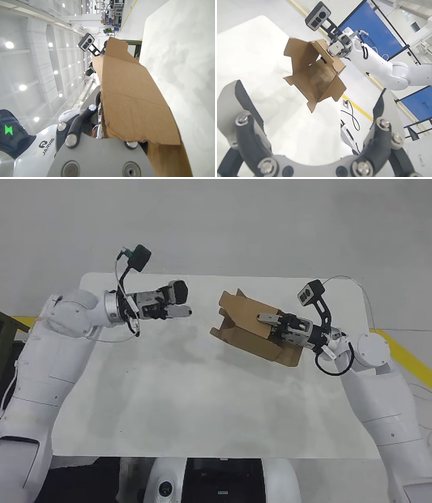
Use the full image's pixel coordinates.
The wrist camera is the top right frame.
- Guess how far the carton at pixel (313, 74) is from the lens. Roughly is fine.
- 12 inches.
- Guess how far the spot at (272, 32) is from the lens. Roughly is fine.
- 23 inches.
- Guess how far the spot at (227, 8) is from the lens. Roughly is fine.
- 50 inches.
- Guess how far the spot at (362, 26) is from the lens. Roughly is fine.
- 109 inches.
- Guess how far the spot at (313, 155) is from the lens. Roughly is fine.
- 16 inches.
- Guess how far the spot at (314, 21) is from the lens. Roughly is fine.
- 13 inches.
